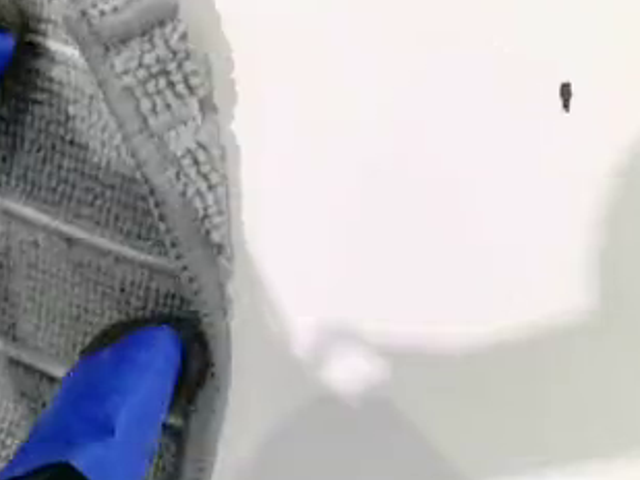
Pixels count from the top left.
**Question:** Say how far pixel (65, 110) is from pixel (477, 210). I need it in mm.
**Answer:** around 58 mm

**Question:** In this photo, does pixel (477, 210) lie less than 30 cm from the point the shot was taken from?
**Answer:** yes

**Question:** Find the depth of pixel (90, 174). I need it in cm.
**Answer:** around 13.1 cm

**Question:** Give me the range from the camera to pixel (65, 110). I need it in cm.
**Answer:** around 13.0 cm

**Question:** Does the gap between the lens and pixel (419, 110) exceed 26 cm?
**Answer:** no

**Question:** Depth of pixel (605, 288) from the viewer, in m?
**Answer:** around 0.120 m

